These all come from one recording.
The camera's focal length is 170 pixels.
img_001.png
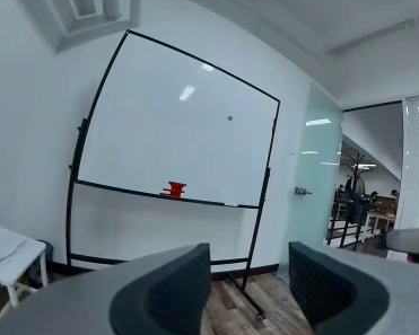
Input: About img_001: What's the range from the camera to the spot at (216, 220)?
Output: 148 cm
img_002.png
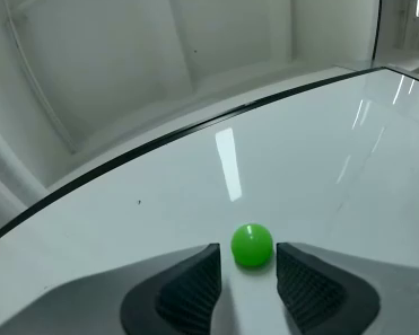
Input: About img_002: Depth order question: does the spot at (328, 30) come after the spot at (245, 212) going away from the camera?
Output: Yes
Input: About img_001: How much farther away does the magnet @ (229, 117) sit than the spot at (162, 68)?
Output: 17 cm
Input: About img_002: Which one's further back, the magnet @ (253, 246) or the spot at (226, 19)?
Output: The spot at (226, 19)
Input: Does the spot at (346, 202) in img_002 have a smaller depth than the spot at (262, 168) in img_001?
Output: Yes
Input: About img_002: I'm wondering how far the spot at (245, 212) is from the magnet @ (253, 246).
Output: 4 cm
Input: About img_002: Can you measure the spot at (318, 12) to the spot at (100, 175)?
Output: 287 cm
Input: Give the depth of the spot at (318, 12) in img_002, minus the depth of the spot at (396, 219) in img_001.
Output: 34 cm
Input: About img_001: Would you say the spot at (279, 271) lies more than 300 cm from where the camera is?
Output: No
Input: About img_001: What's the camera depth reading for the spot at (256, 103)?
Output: 120 cm
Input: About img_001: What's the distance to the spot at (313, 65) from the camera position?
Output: 205 cm
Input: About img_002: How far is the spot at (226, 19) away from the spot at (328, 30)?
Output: 136 cm
